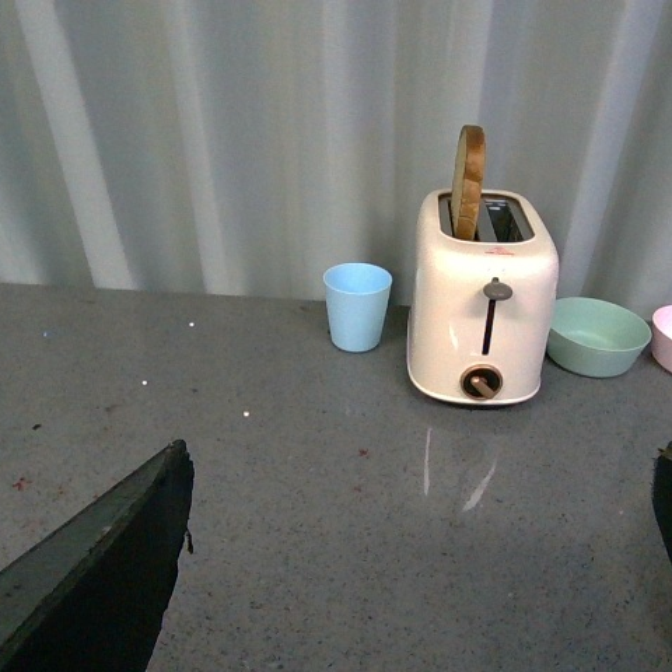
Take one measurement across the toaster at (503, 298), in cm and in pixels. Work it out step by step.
True span ≈ 12.6 cm
Edge pixels: (414, 291), (553, 303)
Span in the image = √((553 - 414)² + (303 - 291)²) = 140 px
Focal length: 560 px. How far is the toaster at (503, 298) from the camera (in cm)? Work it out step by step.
Depth = focal length × true span / span in the image = 560 × 12.6 / 140 = 50.4 cm
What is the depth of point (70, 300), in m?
0.736
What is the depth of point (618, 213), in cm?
67.8
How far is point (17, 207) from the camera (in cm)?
72.6
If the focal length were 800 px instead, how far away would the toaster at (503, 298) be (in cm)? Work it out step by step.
Depth = focal length × true span / span in the image = 800 × 12.6 / 140 = 72.0 cm
